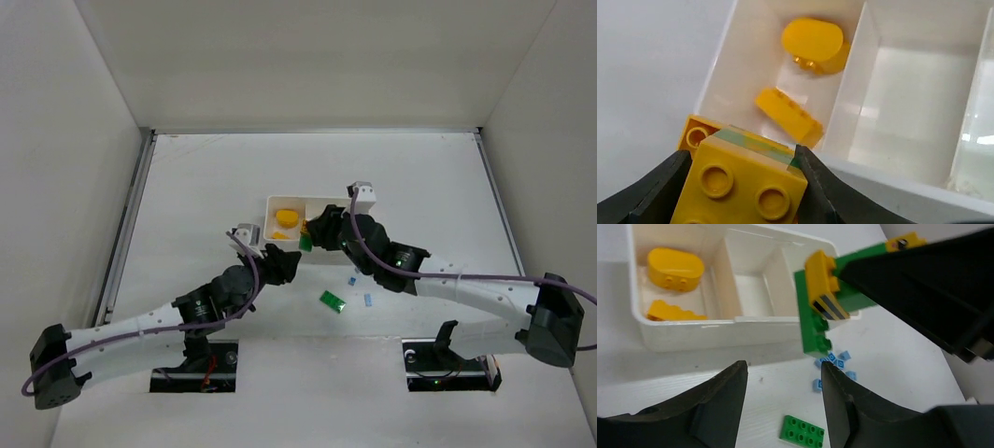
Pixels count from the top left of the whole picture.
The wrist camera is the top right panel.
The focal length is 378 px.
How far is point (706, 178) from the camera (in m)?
0.101
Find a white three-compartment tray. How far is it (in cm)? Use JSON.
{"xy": [898, 182], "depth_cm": 22.0}
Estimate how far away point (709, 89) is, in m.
0.316
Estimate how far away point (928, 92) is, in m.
0.311
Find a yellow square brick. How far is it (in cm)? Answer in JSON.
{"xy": [734, 209], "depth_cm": 10.0}
